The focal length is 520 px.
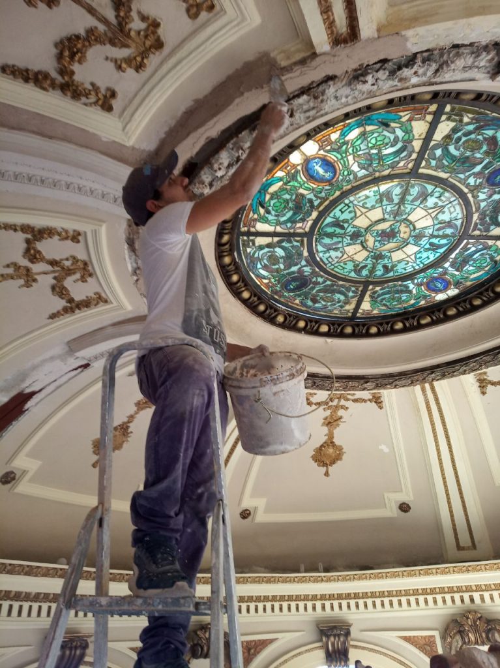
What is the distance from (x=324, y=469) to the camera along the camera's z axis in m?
5.93

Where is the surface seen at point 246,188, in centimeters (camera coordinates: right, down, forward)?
(-1, -47, 168)

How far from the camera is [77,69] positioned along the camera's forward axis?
2277 millimetres

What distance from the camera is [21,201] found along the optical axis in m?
2.93

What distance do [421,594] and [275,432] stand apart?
180 inches

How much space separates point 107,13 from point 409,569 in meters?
5.60

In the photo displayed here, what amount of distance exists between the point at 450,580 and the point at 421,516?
0.79m

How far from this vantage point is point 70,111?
7.86 feet

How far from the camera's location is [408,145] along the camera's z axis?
3.01m

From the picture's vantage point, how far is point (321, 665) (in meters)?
5.26

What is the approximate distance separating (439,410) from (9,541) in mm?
4403

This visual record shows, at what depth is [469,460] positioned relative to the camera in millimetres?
5855

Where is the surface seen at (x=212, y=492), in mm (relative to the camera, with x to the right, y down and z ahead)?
(-114, 477, 1564)

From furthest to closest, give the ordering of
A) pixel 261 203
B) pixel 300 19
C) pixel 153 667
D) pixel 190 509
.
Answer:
pixel 261 203 → pixel 300 19 → pixel 190 509 → pixel 153 667

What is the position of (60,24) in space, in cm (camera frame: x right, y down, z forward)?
(-78, -127, 213)

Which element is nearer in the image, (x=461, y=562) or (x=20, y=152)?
(x=20, y=152)

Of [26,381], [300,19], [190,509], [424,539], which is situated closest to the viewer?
[190,509]

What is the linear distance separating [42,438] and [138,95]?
10.7 feet

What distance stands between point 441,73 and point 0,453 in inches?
166

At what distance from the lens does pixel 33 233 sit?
3152 mm

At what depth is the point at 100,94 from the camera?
2.37 meters

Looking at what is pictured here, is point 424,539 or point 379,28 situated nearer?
point 379,28

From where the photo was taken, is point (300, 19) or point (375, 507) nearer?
point (300, 19)
